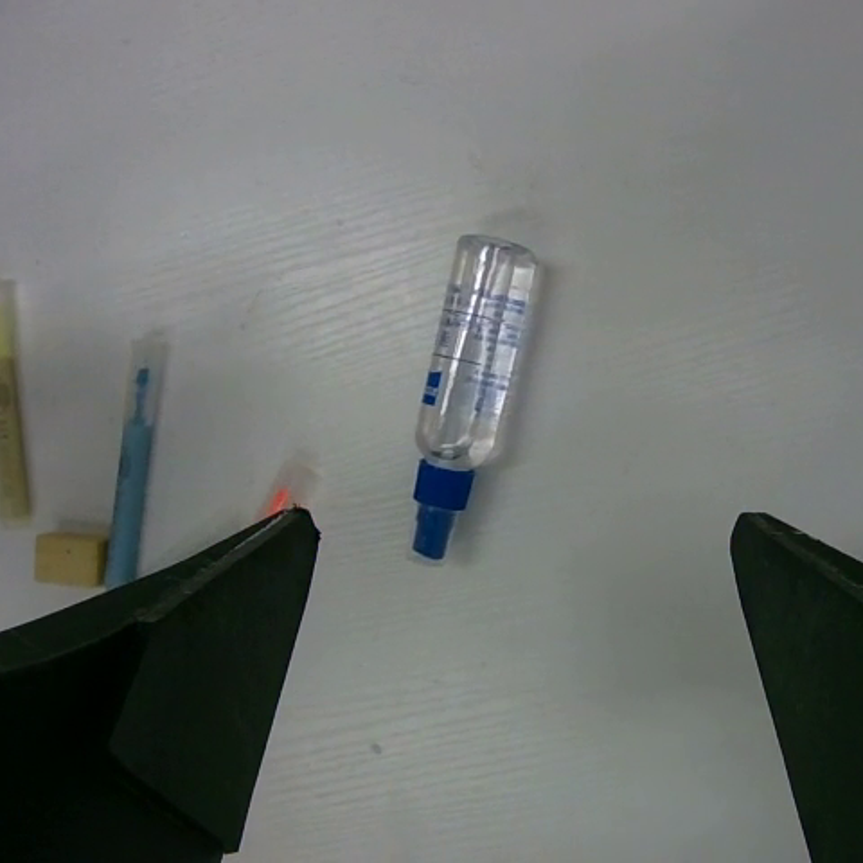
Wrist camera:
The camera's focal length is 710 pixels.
- Would the beige eraser be cut away before the middle if you cropped the photo bit by bit from its left side?
- Yes.
- From the camera's view, which way should the gripper move to reach the beige eraser: right or left?
- Left.
